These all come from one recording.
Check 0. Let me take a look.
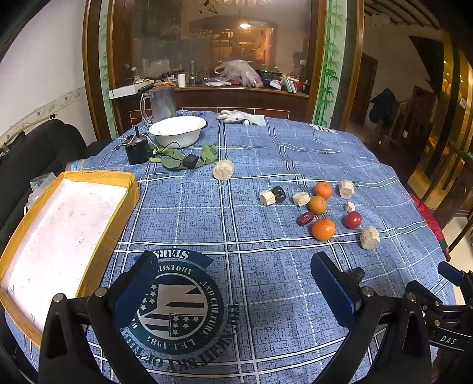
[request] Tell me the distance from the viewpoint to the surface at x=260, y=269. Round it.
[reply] I'd estimate 21 centimeters.
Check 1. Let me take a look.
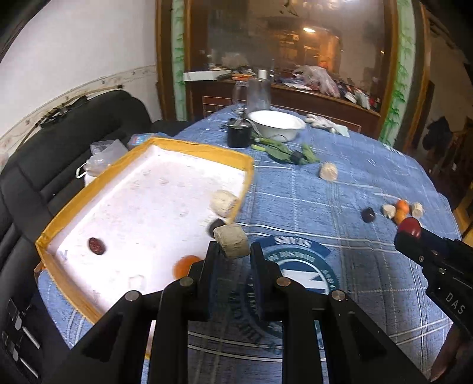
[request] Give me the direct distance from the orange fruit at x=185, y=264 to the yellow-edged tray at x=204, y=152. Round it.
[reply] About 23 centimeters.
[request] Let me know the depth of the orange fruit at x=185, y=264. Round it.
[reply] It's about 17 centimeters away.
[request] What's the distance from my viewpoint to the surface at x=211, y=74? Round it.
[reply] It's 86 centimeters away.
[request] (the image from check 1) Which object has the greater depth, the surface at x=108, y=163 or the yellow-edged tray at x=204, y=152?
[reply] The surface at x=108, y=163 is more distant.
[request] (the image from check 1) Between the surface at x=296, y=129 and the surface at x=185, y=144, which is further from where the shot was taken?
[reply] I think the surface at x=296, y=129.
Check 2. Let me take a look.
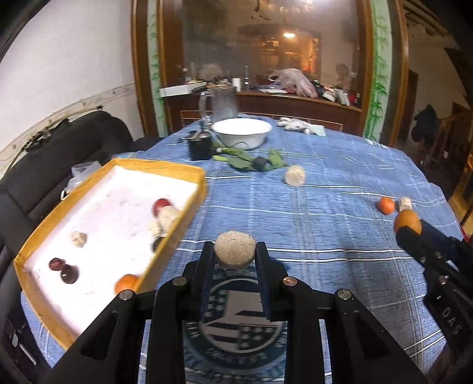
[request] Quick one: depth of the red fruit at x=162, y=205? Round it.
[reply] Its depth is about 24 centimeters.
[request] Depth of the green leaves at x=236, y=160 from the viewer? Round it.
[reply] It's 37 centimeters away.
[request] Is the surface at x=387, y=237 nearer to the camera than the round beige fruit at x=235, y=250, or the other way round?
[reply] The round beige fruit at x=235, y=250 is the nearer one.
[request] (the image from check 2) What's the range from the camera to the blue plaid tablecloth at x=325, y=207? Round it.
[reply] I'd estimate 27 centimeters.
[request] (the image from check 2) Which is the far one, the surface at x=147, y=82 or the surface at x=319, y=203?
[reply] The surface at x=147, y=82 sits farther back.
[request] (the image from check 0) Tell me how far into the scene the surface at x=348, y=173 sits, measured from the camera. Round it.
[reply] Estimated at 40 centimeters.
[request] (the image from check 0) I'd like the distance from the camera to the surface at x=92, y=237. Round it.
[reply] It's 22 centimeters away.
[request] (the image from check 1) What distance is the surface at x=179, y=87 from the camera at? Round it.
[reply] Close to 117 centimeters.
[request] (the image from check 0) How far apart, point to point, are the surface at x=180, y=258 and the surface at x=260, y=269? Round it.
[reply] ~10 centimeters
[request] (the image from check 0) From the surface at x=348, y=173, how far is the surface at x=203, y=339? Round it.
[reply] Around 47 centimeters.
